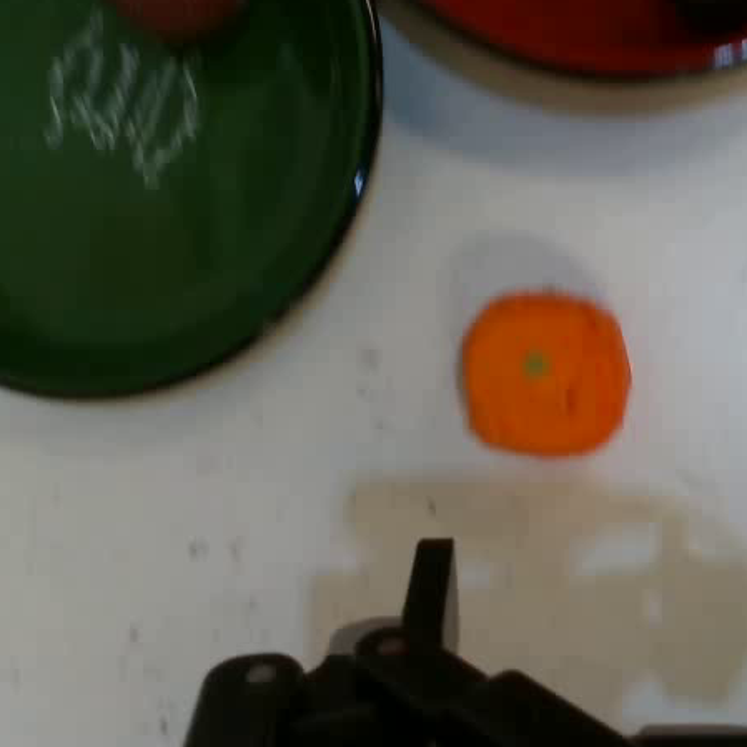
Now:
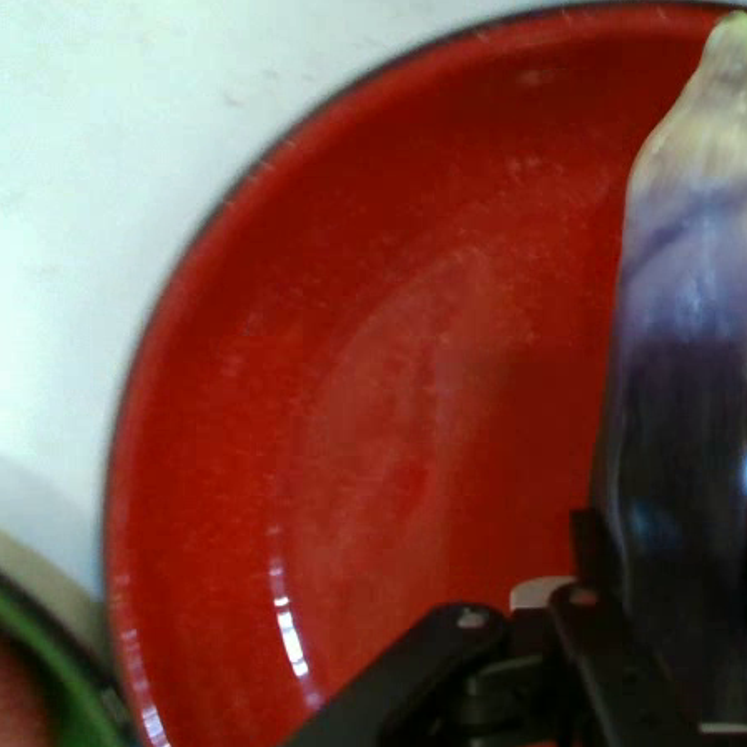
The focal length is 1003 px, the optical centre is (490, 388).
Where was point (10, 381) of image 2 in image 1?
out of view
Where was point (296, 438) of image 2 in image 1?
out of view
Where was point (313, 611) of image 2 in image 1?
out of view
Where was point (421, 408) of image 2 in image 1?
out of view
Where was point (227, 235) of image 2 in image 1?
out of view
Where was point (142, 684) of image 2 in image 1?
out of view
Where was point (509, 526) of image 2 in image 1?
out of view
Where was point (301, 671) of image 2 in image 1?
out of view
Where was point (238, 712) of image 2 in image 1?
out of view
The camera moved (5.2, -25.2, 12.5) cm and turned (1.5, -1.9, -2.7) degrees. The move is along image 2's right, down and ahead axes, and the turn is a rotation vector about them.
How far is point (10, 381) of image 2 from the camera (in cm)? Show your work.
Same point in image 1: out of view, so can't triangulate
Depth by eye ≈ 28.6 cm
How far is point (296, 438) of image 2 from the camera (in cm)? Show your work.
Same point in image 1: out of view, so can't triangulate
Depth by eye ≈ 26.7 cm
